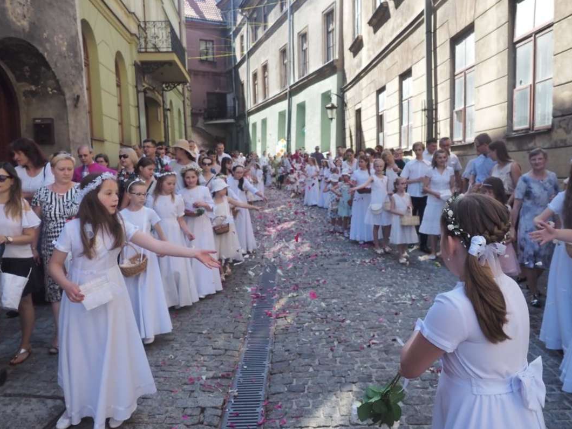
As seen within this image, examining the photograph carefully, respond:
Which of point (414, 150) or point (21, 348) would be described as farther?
point (414, 150)

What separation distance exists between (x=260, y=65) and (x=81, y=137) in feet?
89.5

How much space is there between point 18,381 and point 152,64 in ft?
43.8

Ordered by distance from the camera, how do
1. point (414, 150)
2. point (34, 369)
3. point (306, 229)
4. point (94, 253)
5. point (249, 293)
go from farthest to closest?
point (306, 229) > point (414, 150) > point (249, 293) > point (34, 369) > point (94, 253)

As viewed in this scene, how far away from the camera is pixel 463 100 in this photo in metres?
11.1

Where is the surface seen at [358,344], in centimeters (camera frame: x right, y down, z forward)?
(70, 124, 476)

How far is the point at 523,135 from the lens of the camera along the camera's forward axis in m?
8.50

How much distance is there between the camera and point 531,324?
16.1ft

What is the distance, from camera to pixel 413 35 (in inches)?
536

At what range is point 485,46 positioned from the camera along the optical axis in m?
9.72

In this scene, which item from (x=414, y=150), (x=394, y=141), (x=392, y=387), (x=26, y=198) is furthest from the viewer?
(x=394, y=141)

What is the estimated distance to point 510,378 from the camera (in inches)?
72.1

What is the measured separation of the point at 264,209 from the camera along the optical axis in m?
16.8

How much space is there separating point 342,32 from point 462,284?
71.9 ft

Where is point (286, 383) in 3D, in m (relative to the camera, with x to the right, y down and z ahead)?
(0.00, 1.37, 4.03)

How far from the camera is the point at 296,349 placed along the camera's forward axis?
187 inches

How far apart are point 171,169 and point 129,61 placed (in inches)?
329

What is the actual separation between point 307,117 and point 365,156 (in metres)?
17.8

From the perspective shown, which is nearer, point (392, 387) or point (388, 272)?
point (392, 387)

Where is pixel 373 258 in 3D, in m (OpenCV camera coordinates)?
(1.52, 0.76, 8.62)

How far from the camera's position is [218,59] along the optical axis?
139 ft

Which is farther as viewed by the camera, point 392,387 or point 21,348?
point 21,348

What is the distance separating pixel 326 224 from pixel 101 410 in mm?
10138
